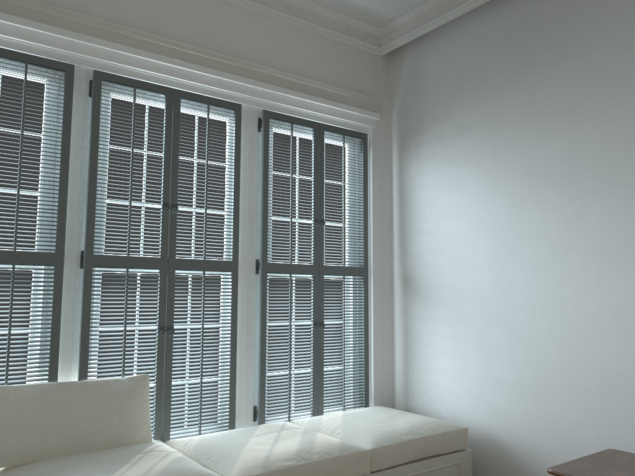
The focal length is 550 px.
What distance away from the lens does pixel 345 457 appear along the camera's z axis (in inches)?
104

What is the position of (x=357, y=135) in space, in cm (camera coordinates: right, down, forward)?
(28, -73, 390)

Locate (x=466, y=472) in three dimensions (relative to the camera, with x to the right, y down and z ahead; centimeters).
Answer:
(86, 135, 317)

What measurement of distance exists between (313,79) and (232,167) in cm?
92

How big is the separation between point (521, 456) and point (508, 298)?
878 millimetres

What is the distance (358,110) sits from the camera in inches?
154

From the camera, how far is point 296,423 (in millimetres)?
3312

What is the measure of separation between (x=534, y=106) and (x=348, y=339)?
1.91 meters

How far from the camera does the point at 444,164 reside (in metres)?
3.66

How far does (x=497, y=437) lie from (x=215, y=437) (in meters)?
1.62

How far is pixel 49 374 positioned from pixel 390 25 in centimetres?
314

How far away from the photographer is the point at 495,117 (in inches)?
132

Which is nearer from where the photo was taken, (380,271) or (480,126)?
(480,126)

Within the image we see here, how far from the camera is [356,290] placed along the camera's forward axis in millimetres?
3777

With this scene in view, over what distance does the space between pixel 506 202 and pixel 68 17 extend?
8.54 feet

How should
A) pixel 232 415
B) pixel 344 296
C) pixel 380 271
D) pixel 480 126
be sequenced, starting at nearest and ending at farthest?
pixel 232 415 < pixel 480 126 < pixel 344 296 < pixel 380 271

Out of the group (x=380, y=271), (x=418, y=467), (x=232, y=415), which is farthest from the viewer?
(x=380, y=271)

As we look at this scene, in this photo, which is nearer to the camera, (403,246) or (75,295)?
(75,295)

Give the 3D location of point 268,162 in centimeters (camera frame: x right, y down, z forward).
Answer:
(-31, -47, 344)

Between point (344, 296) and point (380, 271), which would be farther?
point (380, 271)

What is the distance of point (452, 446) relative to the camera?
10.2 ft

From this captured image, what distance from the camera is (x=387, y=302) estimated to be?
3.96 metres

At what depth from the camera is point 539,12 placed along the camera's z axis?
316 centimetres
